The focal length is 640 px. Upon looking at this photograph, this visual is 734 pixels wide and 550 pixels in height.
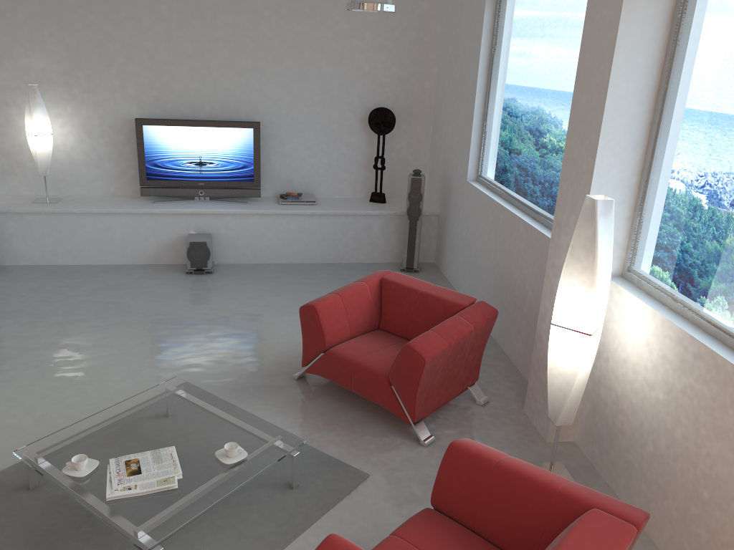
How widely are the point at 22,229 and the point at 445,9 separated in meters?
5.25

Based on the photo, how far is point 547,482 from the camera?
2790 millimetres

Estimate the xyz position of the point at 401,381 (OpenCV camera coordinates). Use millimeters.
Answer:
(227, 694, 4147)

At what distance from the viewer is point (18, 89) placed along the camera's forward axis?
22.6 feet

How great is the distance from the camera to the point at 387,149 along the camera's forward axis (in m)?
7.78

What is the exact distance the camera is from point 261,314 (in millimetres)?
6043

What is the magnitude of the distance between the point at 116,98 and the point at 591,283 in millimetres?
5813

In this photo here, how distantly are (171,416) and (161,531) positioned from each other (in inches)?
38.4

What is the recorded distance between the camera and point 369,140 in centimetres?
771

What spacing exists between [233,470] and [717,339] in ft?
8.39

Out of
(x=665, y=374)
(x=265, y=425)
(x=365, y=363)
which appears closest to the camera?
(x=665, y=374)

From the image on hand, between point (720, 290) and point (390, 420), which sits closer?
point (720, 290)

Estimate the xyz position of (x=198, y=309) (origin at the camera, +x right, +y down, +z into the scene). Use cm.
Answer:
(-161, 33, 609)

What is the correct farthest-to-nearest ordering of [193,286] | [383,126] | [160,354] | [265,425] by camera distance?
[383,126] > [193,286] > [160,354] > [265,425]

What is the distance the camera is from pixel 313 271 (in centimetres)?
725

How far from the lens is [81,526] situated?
132 inches

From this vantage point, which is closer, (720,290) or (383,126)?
(720,290)

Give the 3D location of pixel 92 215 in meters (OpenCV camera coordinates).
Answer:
(-2.99, -0.64, 6.91)

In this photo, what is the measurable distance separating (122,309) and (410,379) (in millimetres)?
3224

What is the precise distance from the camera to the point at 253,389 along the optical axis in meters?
4.76

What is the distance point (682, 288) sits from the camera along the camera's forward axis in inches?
134

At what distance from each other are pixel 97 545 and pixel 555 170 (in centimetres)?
390

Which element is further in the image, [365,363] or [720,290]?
[365,363]
